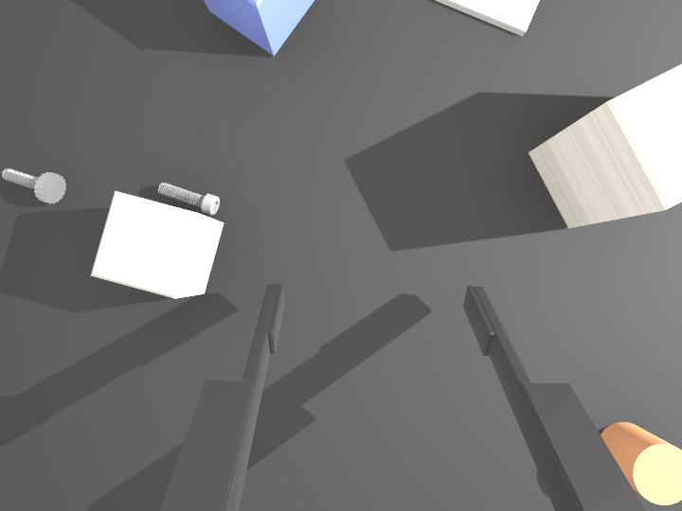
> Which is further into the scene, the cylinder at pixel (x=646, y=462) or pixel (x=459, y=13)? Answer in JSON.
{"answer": "pixel (x=459, y=13)"}
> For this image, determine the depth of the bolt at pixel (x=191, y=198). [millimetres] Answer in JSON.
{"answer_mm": 192}
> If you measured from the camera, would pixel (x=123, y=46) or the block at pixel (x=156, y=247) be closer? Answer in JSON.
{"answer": "block at pixel (x=156, y=247)"}
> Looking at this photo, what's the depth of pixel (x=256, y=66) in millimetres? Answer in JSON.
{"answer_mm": 201}
